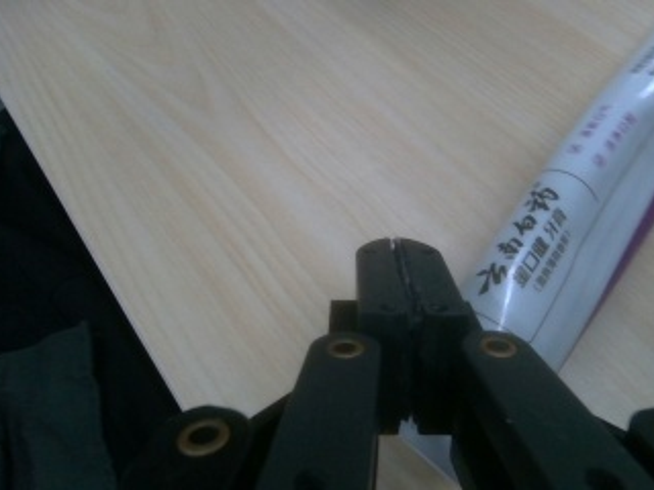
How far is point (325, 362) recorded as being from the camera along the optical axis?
67 millimetres

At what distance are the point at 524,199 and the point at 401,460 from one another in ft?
0.270

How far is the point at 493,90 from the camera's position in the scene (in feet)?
0.529

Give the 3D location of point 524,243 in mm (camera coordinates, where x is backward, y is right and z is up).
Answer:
(-122, 56, 0)

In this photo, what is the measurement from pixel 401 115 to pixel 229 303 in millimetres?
91

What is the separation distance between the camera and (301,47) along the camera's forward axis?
183 millimetres

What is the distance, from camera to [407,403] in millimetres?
78

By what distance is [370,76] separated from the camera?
17.2cm

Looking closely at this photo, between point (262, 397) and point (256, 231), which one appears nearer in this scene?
point (262, 397)

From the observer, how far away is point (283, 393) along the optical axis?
13.0 cm

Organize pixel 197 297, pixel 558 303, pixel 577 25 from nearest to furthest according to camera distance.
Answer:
pixel 558 303, pixel 197 297, pixel 577 25

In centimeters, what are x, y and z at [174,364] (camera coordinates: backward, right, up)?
(-13.8, -4.6, -3.6)

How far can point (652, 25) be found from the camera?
16.2 cm

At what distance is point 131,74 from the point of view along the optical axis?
0.191 meters

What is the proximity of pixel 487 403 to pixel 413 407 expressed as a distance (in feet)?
0.070

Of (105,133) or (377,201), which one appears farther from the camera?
(105,133)

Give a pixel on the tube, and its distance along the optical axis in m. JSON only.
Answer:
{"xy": [595, 192], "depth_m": 0.127}

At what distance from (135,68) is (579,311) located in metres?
0.193
